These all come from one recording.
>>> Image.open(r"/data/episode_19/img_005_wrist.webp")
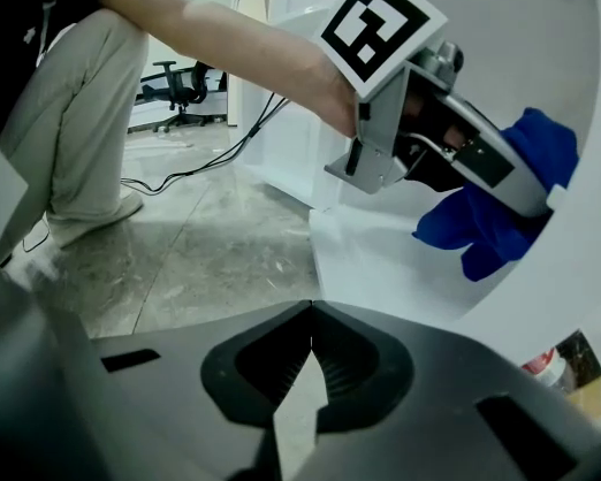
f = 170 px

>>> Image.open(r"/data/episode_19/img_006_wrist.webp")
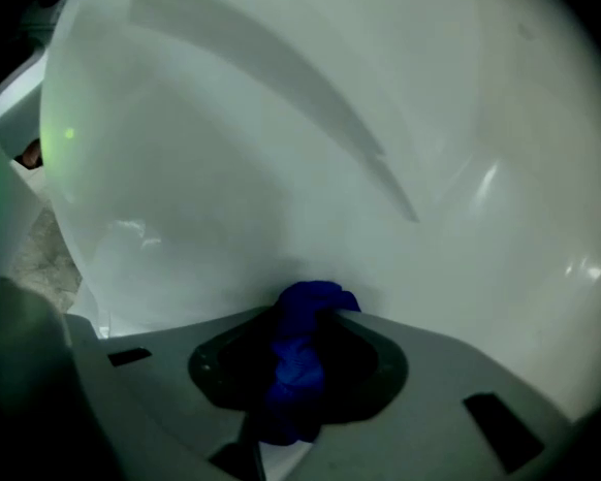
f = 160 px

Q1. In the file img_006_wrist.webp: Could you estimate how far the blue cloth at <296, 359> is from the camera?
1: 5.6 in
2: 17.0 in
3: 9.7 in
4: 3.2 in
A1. 4

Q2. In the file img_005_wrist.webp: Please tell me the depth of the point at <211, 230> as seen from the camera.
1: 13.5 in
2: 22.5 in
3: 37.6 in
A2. 1

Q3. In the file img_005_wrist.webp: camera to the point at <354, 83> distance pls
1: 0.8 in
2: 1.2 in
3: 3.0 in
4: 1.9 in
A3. 3

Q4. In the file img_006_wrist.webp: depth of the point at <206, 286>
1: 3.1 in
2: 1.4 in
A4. 1

